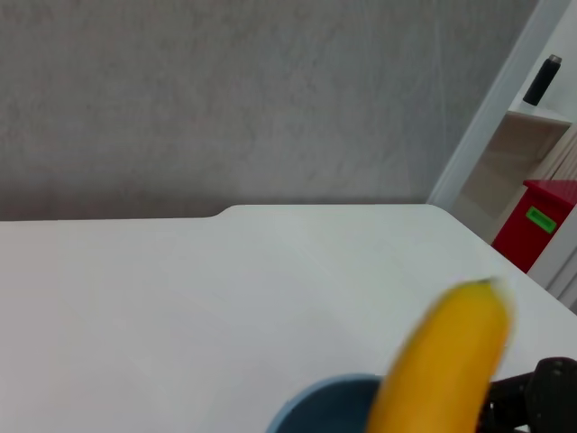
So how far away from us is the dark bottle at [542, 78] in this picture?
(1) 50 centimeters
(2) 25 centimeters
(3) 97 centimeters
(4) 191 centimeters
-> (4)
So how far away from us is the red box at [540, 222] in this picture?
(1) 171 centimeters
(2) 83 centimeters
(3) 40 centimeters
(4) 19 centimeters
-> (1)
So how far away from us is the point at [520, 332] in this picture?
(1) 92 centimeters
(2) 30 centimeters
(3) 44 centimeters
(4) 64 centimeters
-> (4)
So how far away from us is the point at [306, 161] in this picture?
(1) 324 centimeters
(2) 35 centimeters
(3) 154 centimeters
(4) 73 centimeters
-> (4)
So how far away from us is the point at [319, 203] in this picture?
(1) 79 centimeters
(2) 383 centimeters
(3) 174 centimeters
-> (1)
